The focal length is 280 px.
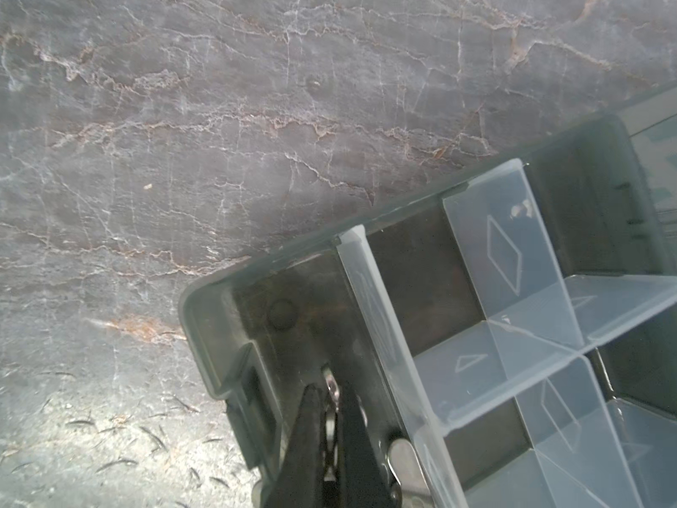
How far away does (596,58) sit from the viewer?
188mm

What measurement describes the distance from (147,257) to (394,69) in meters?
0.165

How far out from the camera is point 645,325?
14.7 cm

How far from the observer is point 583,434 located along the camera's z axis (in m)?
0.123

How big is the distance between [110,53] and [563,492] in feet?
0.974

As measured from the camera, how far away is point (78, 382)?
0.132 meters

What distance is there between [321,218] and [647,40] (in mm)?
255

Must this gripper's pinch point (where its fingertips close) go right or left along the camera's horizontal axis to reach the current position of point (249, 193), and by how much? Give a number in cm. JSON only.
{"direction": "left", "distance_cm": 4.3}

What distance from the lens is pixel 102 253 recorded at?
5.29 inches

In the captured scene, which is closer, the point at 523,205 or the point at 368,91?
the point at 523,205

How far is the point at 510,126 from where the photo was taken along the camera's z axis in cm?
17.5

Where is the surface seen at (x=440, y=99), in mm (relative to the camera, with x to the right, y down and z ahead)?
(60, -86, 167)

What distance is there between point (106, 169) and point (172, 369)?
97mm

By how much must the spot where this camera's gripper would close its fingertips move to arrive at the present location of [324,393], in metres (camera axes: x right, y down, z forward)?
(-0.003, 0.018, 0.048)

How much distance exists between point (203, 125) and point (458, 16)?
163 millimetres

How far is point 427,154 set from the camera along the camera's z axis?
0.541 ft

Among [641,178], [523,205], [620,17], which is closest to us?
[523,205]

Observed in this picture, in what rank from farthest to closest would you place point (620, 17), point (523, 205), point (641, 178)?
point (620, 17) → point (641, 178) → point (523, 205)

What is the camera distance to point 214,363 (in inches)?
3.97

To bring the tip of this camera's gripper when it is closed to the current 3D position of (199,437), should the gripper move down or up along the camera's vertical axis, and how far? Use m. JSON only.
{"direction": "down", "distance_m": 0.037}

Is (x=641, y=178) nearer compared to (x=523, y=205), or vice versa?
(x=523, y=205)

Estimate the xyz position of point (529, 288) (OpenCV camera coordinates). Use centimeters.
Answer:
(8.0, 1.3, 12.2)

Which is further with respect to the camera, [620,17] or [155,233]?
[620,17]

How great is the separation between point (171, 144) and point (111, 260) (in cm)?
6.1

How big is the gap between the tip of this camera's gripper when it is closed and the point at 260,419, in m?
0.033

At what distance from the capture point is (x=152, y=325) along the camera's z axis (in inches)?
5.41

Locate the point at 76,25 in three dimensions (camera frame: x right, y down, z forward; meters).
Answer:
(-0.131, -0.107, 0.134)
